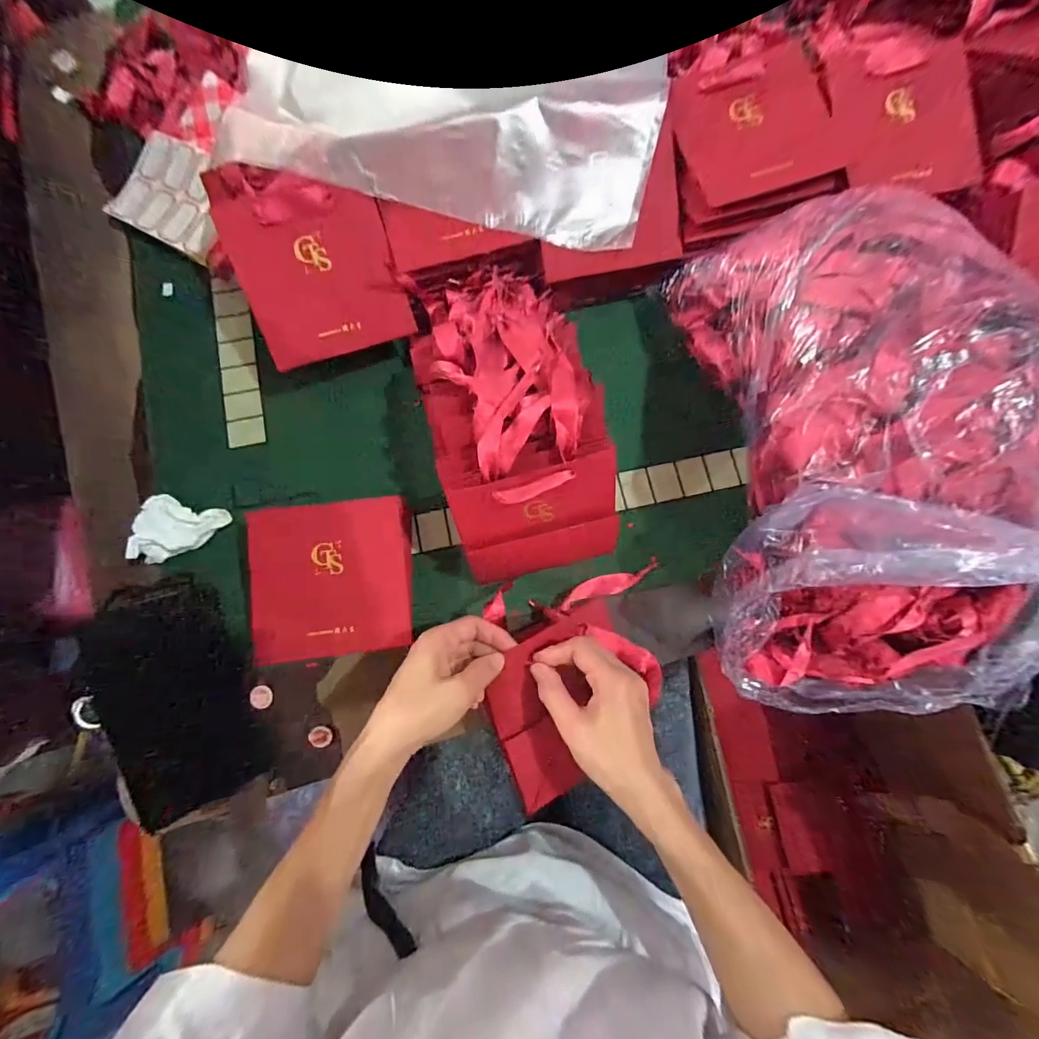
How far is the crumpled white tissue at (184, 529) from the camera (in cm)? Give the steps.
Opposite edges: (132, 522), (231, 522)
True span ~ 9.7 cm
Span in the image = 231 - 132 = 99 px
Focal length ~ 440 px
Depth = focal length * true span / span in the image = 440 * 9.7 / 99 = 43.1 cm
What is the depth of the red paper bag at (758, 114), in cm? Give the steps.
Opposite edges: (678, 151), (829, 104)
True span ~ 15.2 cm
Span in the image = sqrt((829 - 678)**2 + (151 - 104)**2) = 158 px
Depth = focal length * true span / span in the image = 440 * 15.2 / 158 = 42.3 cm
